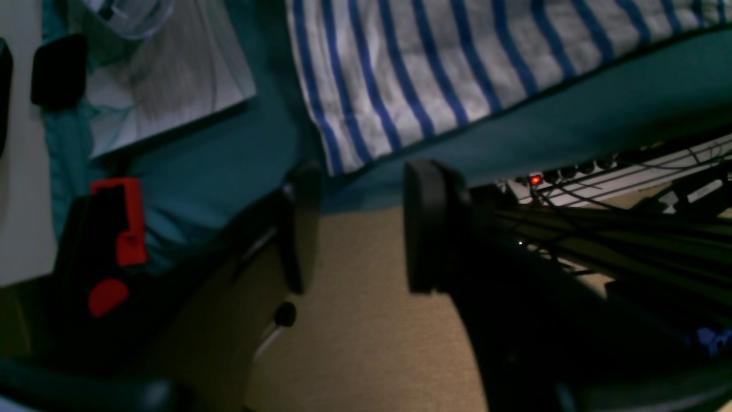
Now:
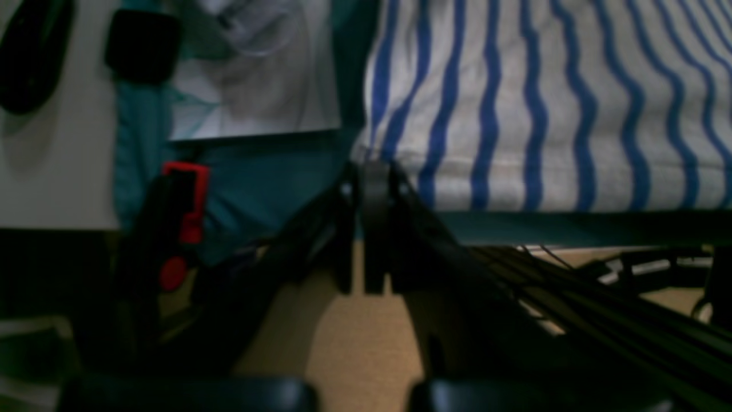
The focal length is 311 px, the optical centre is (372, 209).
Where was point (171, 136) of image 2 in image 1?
[92, 154]
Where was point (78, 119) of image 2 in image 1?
[15, 165]
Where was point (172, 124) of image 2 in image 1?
[92, 142]
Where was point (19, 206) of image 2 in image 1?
out of view
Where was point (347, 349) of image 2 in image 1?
[399, 355]
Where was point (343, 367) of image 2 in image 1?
[399, 374]
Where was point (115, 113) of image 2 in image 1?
[44, 148]
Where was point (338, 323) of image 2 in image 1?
[384, 330]
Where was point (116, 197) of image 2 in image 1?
[60, 234]
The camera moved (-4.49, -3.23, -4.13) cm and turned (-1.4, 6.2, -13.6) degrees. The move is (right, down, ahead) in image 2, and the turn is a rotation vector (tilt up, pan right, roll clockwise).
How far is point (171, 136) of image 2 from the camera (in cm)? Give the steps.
Same point in image 1: (92, 154)
Lens distortion: small
Without the rotation = (92, 154) rotated by (1.4, -6.2, 13.6) degrees = (47, 63)
Disparity in x = 47 − 171 = -124 px
Pixels from centre = 47 − 372 = -325 px
Depth = (focal length × move right − pixels from centre × move ahead) / disparity = (311 × (-4.49) − (-325) × (-4.13)) / (-124) = (-1396.39 − 1342.25) / (-124) = -2738.64 / (-124) = 22.1 cm
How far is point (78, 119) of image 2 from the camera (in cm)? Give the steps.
Same point in image 1: (15, 165)
Lens distortion: too large to triangulate
Estimated depth ≈ 23.4 cm
